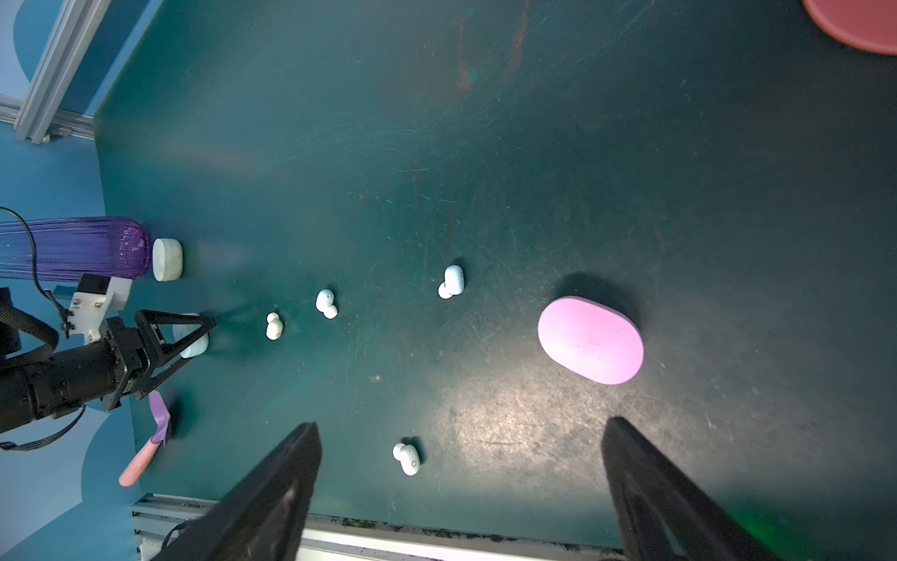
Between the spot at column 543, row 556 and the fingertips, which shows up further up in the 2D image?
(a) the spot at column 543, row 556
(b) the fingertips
b
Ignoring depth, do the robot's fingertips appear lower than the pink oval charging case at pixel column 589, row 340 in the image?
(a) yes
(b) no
a
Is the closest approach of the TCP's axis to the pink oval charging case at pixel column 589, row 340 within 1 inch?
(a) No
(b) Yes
a
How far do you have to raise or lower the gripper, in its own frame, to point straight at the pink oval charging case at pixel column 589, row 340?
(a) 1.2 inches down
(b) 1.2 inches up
a
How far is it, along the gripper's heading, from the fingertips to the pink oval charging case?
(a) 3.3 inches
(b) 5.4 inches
a
